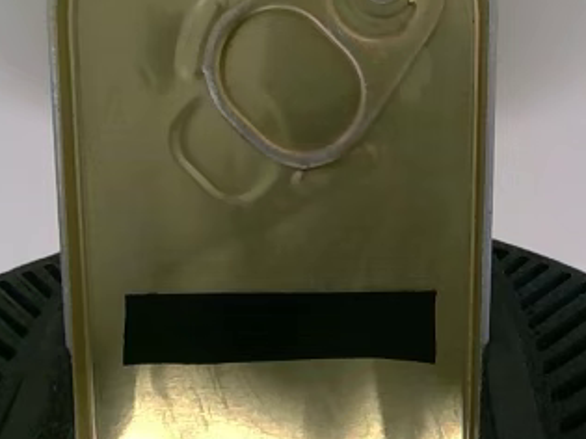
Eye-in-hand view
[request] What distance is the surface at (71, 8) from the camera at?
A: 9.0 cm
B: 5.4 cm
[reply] A: 9.0 cm
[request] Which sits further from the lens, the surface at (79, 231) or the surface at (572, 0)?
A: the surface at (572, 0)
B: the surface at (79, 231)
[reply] A: the surface at (572, 0)
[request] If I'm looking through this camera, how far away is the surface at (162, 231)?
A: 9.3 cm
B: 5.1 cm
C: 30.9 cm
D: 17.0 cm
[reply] A: 9.3 cm
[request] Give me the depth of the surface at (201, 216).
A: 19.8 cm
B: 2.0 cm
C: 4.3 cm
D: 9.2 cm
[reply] D: 9.2 cm
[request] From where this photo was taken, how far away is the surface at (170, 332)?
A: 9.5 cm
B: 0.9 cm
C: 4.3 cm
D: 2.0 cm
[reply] A: 9.5 cm
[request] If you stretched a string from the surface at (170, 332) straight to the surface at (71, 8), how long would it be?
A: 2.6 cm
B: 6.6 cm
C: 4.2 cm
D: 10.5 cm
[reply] C: 4.2 cm
